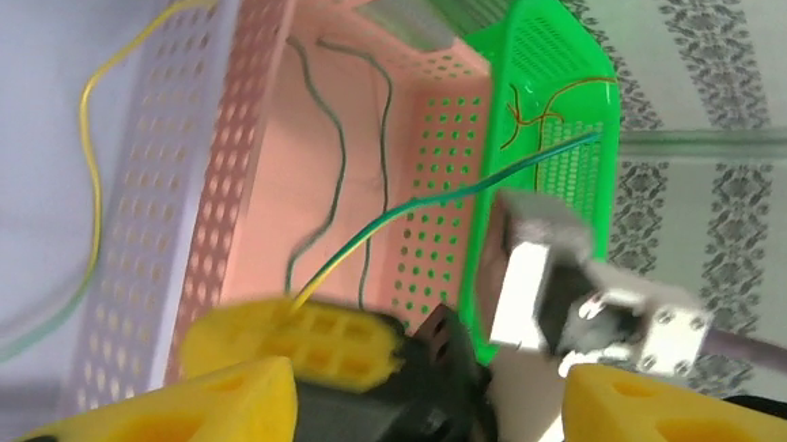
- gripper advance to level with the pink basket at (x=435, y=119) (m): 0.384
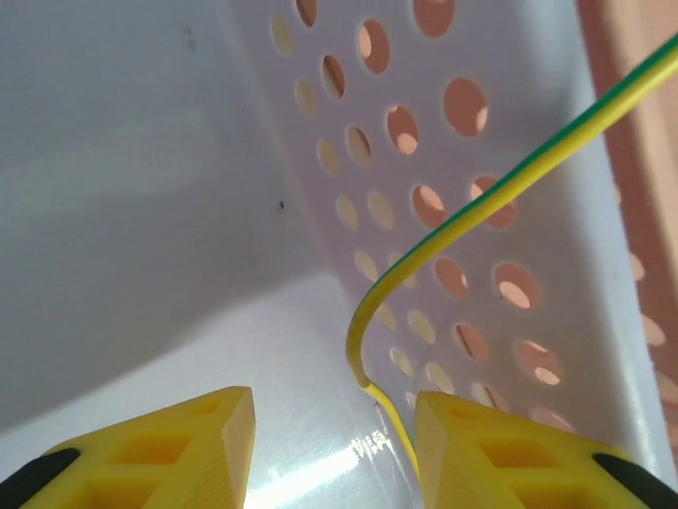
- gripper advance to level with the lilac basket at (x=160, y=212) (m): 0.032
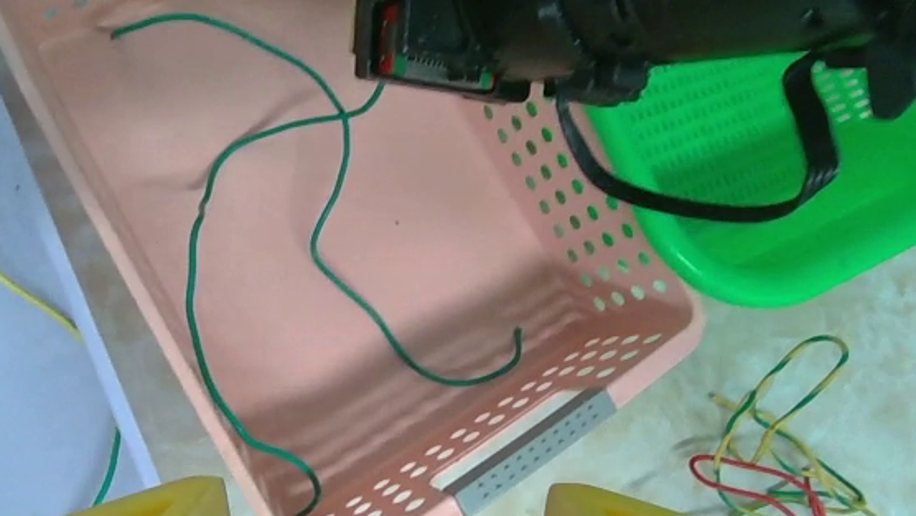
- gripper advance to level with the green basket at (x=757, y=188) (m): 0.325
